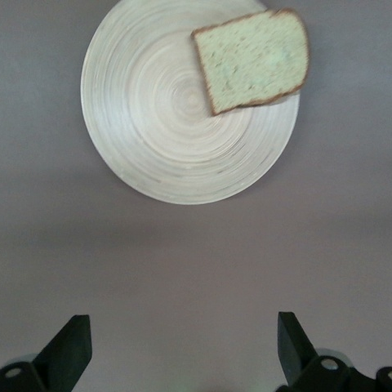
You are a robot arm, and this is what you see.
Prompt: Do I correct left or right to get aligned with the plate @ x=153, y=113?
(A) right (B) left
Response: B

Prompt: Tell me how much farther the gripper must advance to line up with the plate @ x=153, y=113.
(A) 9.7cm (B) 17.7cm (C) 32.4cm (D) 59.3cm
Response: C

